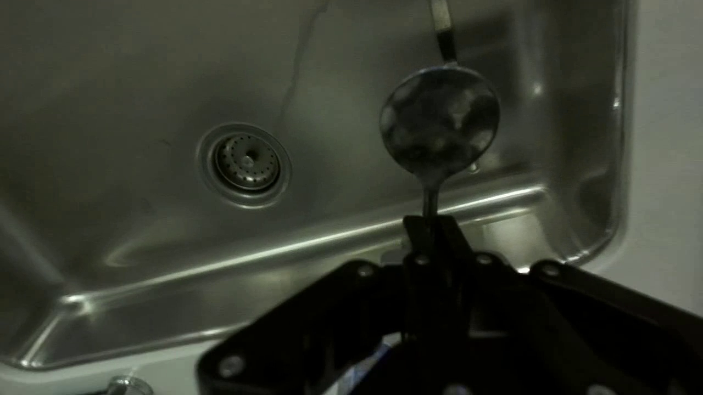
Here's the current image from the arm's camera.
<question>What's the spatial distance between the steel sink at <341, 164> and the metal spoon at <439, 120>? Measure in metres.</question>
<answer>0.321 m</answer>
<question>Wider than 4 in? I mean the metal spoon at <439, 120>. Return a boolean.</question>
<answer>false</answer>
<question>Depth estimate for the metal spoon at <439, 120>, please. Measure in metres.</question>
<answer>0.156 m</answer>
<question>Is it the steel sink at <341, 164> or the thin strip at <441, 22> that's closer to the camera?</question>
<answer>the thin strip</answer>
